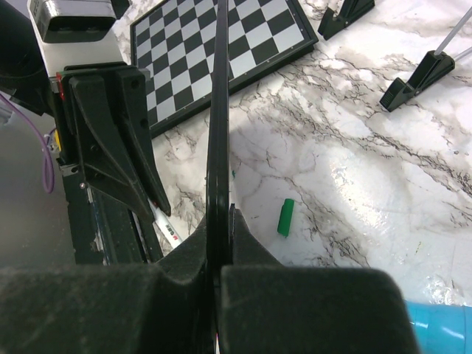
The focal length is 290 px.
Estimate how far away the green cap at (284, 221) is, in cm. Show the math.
Physical size ≈ 4.2 cm
Edges: (282, 235), (288, 198)
Size in the image = √((288 − 282)² + (235 − 198)²) = 37 px
Distance = focal length × physical size / size in the image = 290 × 4.2 / 37 = 32.9 cm
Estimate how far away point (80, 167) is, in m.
0.26
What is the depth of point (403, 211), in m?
0.28
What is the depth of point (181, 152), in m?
0.45
